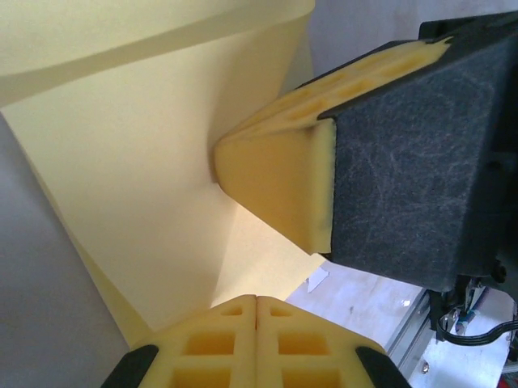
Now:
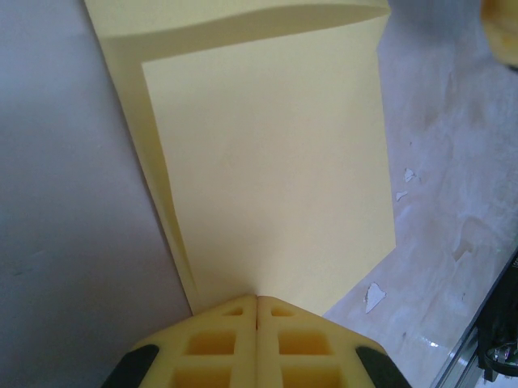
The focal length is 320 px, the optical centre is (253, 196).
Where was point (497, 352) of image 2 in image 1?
[446, 316]
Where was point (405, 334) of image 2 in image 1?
[352, 307]
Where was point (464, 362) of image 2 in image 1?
[416, 326]
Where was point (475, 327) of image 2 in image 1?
[426, 294]
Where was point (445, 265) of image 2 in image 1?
hidden
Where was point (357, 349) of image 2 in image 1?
on the gripper
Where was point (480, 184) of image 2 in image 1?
hidden
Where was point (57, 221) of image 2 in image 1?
out of view
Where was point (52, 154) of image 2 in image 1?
out of view
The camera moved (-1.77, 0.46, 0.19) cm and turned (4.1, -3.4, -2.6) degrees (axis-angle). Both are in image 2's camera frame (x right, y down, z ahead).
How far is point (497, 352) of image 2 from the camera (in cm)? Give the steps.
In image 1: (446, 316)
Lens distortion: small
With the camera's turn undone = (446, 316) rotated by (-4.1, 3.4, 2.6) degrees = (473, 358)
Shift in x = 473 - 497 = -24 px
Pixels from centre = 473 - 253 = 220 px
Depth = (focal length * move right - pixels from centre * move ahead) / shift = (320 * (-1.77) - 220 * 0.19) / (-24) = (-566.4 - 41.8) / (-24) = -608.2 / (-24) = 25.3 cm
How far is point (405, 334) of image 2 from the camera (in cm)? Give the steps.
In image 1: (352, 307)
Lens distortion: small
With the camera's turn undone = (352, 307) rotated by (-4.1, 3.4, 2.6) degrees = (370, 341)
Shift in x = 370 - 405 = -35 px
Pixels from centre = 370 - 253 = 117 px
Depth = (focal length * move right - pixels from centre * move ahead) / shift = (320 * (-1.77) - 117 * 0.19) / (-35) = (-566.4 - 22.23) / (-35) = -588.63 / (-35) = 16.8 cm
